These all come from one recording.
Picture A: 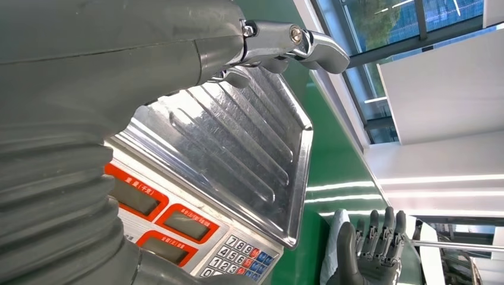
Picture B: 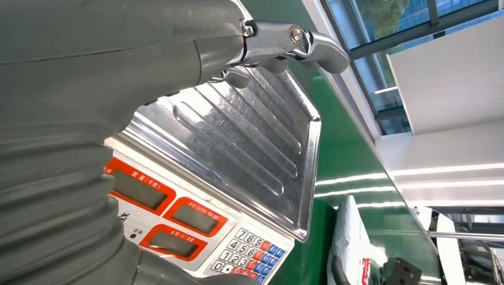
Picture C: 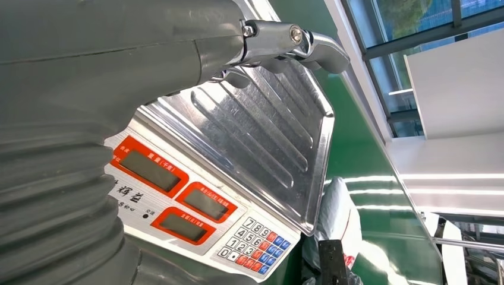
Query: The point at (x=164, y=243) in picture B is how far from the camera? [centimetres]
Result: 21.6 cm
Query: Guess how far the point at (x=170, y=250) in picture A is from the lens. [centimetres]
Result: 22.5 cm
